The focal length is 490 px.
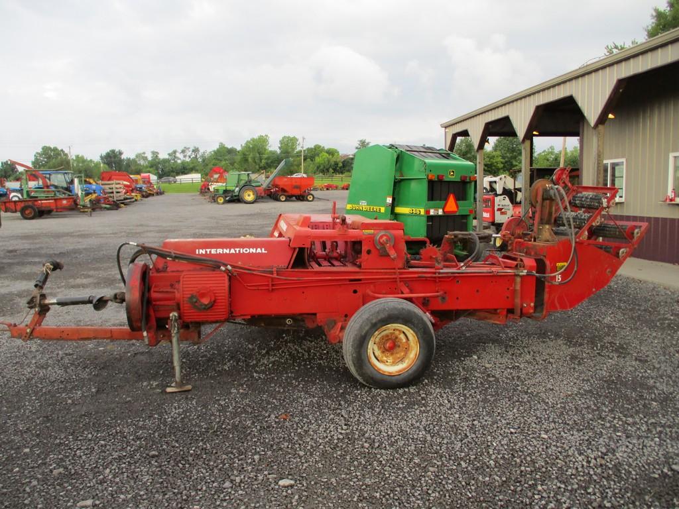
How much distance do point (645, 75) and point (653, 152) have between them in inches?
61.5

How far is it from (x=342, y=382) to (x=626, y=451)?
7.02 feet

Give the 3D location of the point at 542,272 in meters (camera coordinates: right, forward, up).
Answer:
(2.03, 4.92, -0.18)

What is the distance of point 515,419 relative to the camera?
142 inches

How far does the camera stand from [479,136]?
14.4 meters

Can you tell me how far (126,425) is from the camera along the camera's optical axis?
3547 millimetres

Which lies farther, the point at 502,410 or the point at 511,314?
the point at 511,314

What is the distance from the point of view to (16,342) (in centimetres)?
535

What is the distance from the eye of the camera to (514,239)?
562cm

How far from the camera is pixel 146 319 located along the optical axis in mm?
4125

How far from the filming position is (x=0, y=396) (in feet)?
13.2

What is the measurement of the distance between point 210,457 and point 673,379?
3.96m

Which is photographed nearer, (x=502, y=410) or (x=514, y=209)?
(x=502, y=410)

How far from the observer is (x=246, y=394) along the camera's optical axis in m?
4.05

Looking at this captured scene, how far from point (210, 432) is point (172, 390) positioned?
791 millimetres

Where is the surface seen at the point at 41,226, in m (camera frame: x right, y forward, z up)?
(-11.65, 19.25, 1.10)

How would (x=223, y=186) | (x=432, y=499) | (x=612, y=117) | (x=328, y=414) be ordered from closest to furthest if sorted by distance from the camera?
(x=432, y=499) < (x=328, y=414) < (x=612, y=117) < (x=223, y=186)

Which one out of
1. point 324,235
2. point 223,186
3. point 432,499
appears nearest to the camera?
point 432,499

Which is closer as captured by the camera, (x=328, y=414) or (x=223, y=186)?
(x=328, y=414)

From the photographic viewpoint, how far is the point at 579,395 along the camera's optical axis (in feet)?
13.2

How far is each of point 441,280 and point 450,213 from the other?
11.0 feet

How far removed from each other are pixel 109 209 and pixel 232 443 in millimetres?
28713

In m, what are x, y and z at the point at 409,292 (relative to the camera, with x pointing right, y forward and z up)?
(0.62, 4.39, -0.34)
